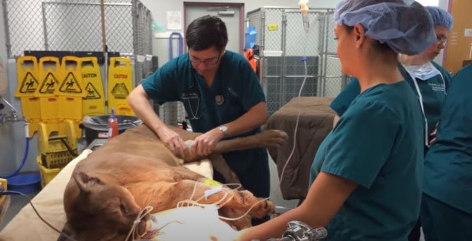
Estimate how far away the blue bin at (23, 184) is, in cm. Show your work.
Endpoints: (7, 184), (40, 181)
Real size: about 29.3 cm
Size in the image = sqrt((40 - 7)^2 + (184 - 181)^2) = 33 px
Focal length: about 390 px
Depth = focal length * real size / size in the image = 390 * 29.3 / 33 = 346.3 cm
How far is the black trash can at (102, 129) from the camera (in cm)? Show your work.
Endpoints: (85, 138), (138, 118)
Real size: about 34.9 cm
Size in the image = sqrt((138 - 85)^2 + (138 - 118)^2) = 57 px
Depth = focal length * real size / size in the image = 390 * 34.9 / 57 = 238.8 cm
